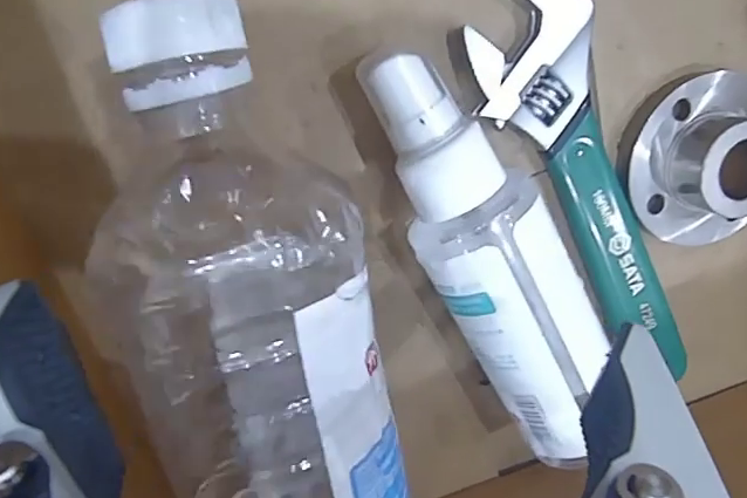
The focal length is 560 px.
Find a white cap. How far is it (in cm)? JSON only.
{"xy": [449, 169], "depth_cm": 15.4}
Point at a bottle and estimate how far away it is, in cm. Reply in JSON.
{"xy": [485, 238], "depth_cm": 15.8}
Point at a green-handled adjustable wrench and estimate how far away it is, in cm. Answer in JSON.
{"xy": [538, 88], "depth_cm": 16.2}
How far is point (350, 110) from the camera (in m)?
0.171
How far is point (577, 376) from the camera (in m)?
0.174
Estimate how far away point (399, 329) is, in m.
0.201
